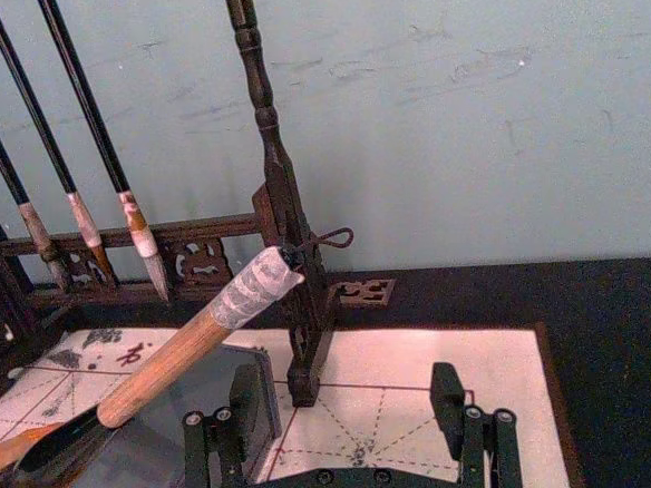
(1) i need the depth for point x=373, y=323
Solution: I'd say 32.2 cm.
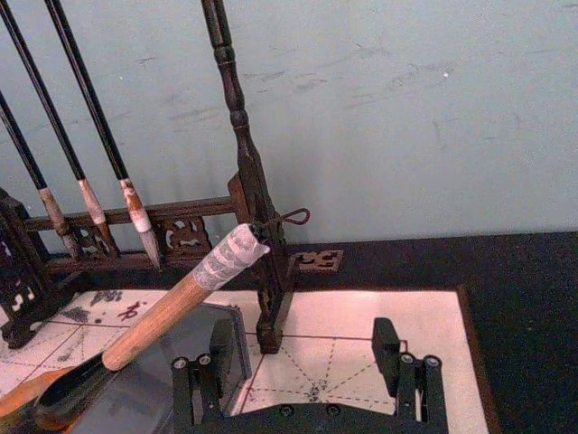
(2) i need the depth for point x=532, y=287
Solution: I'd say 27.0 cm.
